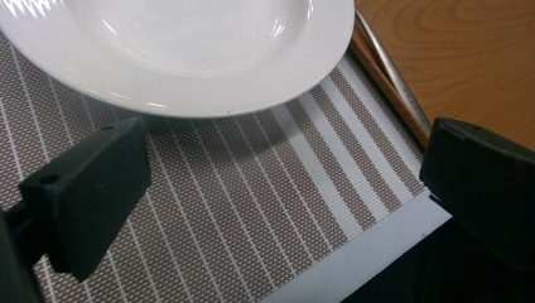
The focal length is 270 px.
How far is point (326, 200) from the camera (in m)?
0.165
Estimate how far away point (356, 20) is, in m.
0.226
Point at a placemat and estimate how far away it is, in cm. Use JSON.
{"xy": [279, 179], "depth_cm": 16.4}
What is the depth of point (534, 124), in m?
0.227
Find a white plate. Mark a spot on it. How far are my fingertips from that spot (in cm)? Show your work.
Where the fingertips would meet: pixel (279, 139), depth ≈ 10.8 cm
White plate: pixel (179, 58), depth ≈ 17.6 cm
Ahead = object depth − fingertip depth = 17.6 − 10.8 = 6.8 cm
Right of the fingertips ≈ -6.1 cm
Down from the fingertips ≈ -5.5 cm
Straight-line distance = √(ahead² + right² + down²) = √(6.8² + (-6.1)² + (-5.5)²) = 10.7 cm
